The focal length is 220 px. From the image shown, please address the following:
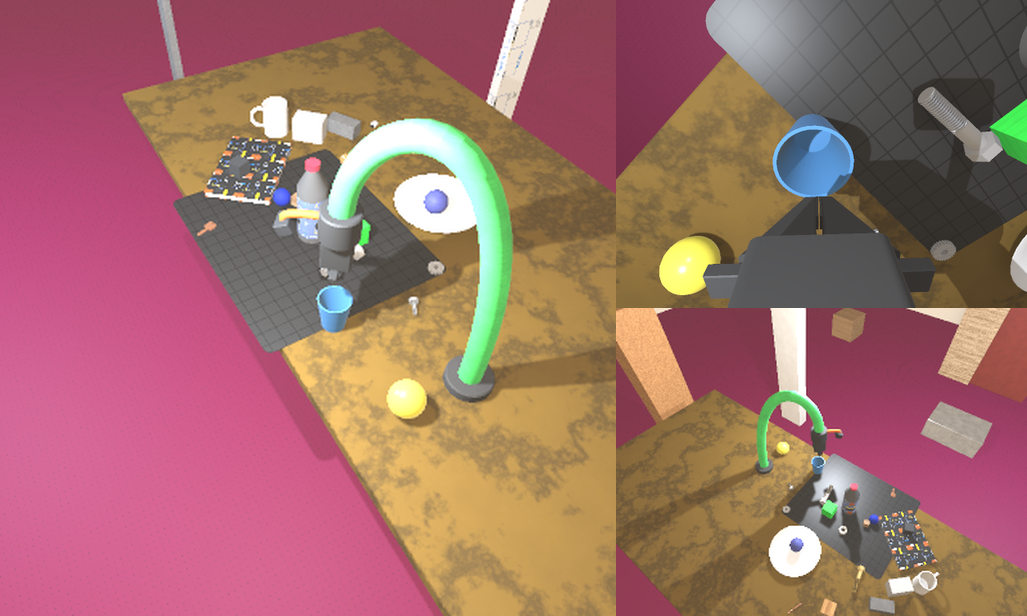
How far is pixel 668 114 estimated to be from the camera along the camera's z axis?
1.081 m

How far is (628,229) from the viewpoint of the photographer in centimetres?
29.5

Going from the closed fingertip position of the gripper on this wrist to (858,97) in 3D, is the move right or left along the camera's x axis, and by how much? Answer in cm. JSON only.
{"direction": "right", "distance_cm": 4.1}

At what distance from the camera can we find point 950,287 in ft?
1.245

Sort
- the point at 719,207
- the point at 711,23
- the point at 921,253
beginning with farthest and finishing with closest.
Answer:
1. the point at 921,253
2. the point at 719,207
3. the point at 711,23

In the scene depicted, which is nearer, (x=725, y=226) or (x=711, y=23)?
(x=711, y=23)

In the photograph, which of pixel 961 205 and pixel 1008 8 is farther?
pixel 961 205

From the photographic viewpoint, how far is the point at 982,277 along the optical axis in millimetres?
372

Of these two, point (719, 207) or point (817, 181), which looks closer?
point (817, 181)

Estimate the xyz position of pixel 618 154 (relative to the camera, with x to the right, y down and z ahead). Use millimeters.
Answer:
(-1054, 2, 1153)

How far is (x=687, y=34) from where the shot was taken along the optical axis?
94.6cm

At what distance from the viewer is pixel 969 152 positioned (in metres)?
0.252

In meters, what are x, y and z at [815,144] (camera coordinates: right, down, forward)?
(-0.007, -0.011, 0.253)

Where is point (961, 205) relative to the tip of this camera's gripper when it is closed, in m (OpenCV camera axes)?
(0.193, 0.042, 0.173)

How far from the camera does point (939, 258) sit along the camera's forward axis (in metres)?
0.335

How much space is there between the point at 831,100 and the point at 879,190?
13.3 cm

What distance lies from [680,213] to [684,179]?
5.3cm

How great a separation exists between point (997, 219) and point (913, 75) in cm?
25.2

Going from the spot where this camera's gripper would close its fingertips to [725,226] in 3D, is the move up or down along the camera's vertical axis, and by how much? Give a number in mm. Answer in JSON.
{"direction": "down", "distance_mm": 70}

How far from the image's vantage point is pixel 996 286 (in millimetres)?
385

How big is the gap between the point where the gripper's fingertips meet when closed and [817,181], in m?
0.078

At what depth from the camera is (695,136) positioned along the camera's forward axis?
247mm

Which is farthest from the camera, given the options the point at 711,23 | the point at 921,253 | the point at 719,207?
the point at 921,253

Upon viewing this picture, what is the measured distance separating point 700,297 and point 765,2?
428mm

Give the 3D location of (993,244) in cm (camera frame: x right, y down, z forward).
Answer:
(26.6, 14.1, 34.2)

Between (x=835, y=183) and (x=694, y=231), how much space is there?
22.7 centimetres

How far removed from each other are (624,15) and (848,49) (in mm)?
1177
